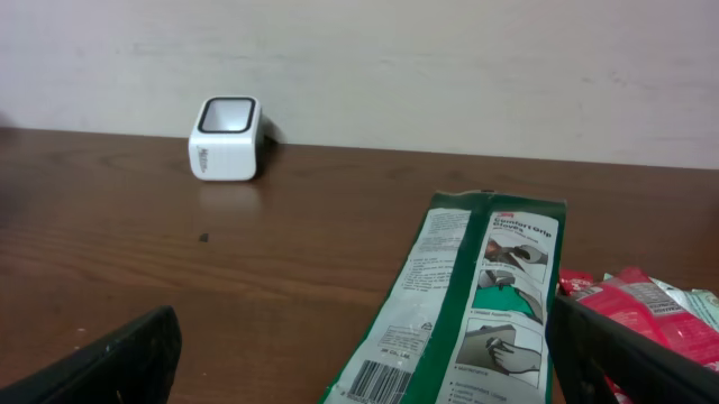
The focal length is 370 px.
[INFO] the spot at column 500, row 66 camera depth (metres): 0.53
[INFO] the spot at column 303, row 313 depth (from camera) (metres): 0.31
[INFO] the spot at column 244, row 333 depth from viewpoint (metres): 0.29
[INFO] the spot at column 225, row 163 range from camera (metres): 0.49
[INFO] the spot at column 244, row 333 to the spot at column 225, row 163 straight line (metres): 0.27
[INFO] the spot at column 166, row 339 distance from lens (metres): 0.09
